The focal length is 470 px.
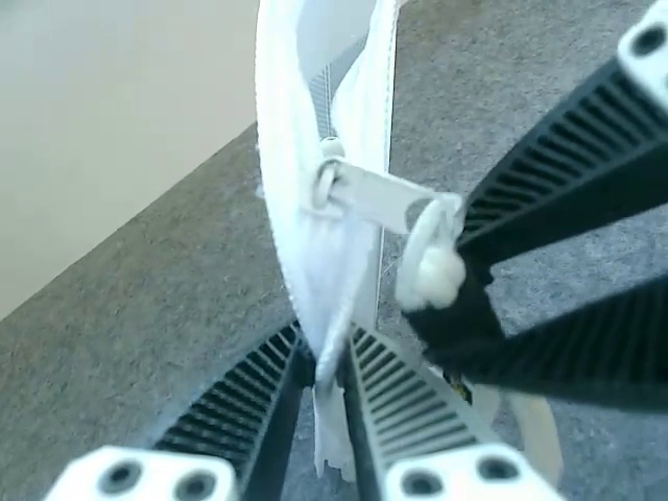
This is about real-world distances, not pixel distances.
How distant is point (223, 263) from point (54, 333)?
15.7cm

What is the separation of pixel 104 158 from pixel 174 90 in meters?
0.10

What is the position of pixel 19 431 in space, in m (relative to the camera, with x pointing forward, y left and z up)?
(0.333, 0.222, -0.129)

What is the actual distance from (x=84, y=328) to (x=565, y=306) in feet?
1.12

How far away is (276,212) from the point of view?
0.350 ft

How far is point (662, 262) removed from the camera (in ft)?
0.78

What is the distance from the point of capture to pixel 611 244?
0.844 ft

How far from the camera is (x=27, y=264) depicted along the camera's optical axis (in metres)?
0.47

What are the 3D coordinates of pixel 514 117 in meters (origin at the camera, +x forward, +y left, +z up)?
(0.337, -0.128, 0.093)

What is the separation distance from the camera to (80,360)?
35.1 cm

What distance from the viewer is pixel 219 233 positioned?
1.231ft

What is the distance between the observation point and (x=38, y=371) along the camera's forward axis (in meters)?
0.36

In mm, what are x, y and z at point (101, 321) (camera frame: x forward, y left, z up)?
(367, 179, -57)

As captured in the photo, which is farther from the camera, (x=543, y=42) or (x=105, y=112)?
(x=105, y=112)

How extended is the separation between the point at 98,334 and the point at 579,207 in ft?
1.18

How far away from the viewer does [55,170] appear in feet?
1.49

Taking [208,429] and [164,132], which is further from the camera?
[164,132]

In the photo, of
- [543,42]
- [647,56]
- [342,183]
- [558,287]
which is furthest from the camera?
[543,42]

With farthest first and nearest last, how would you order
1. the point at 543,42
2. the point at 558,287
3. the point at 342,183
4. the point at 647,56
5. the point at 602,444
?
the point at 543,42, the point at 558,287, the point at 602,444, the point at 342,183, the point at 647,56

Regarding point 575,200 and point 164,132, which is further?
point 164,132

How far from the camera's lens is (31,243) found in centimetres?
48.0

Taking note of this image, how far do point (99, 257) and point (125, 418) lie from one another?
17.2 centimetres

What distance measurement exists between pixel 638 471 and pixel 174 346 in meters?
0.27
